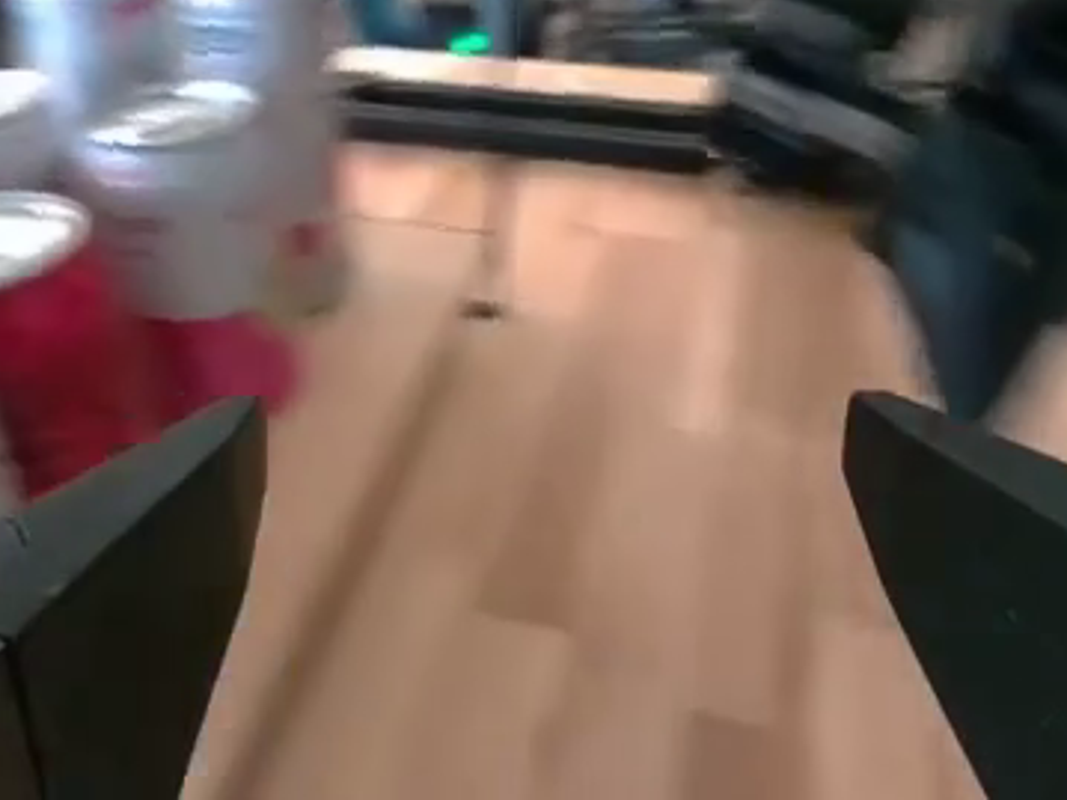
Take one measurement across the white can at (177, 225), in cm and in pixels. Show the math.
Physical size ≈ 8.1 cm
Opposite edges: (162, 91), (188, 319)
Size in pixels = √((188 - 162)² + (319 - 91)²) = 229 px
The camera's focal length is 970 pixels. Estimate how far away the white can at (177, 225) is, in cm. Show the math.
Depth = focal length · physical size / size in pixels = 970 · 8.1 / 229 = 34.3 cm
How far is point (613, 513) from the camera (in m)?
0.396
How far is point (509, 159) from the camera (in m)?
0.684
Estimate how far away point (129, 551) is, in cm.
7.3
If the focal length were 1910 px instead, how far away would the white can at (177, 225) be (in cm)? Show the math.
Depth = focal length · physical size / size in pixels = 1910 · 8.1 / 229 = 67.6 cm
